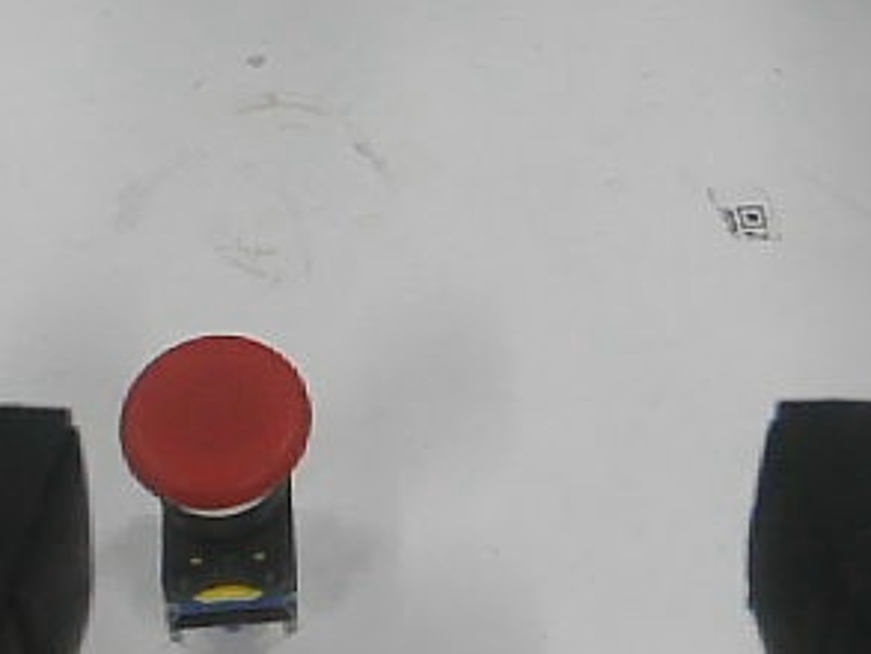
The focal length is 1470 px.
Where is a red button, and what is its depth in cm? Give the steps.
Position in the image: (212, 432)
Opposite edges: (123, 423), (310, 423)
Size in the image = 310 − 123 = 187 px
True size ≈ 3.7 cm
Depth = focal length × true size ÷ size in the image = 1470 × 3.7 ÷ 187 = 29.1 cm
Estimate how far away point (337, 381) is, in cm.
39.2
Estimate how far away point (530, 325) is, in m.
0.408
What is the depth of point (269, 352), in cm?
30.7
